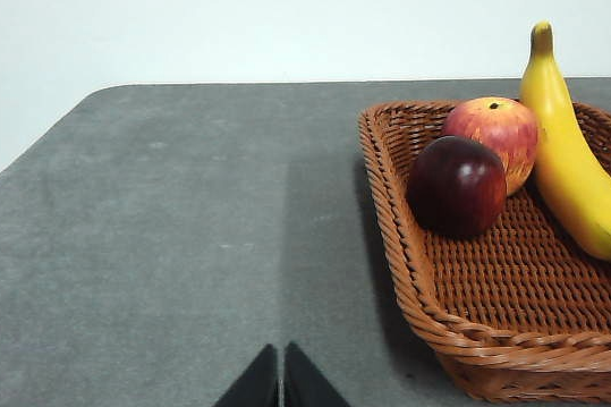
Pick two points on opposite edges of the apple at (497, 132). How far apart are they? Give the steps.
Real size: about 6.5 cm
Edges: (465, 102), (532, 164)
Size in the image = sqrt((532 - 465)^2 + (164 - 102)^2) = 91 px
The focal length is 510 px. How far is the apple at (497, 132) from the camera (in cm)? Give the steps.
Depth = focal length * real size / size in the image = 510 * 6.5 / 91 = 36.4 cm
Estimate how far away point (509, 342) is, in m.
0.202
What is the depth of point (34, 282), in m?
0.337
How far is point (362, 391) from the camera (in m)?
0.257
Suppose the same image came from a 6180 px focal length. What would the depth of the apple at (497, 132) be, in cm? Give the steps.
Depth = focal length * real size / size in the image = 6180 * 6.5 / 91 = 441.4 cm
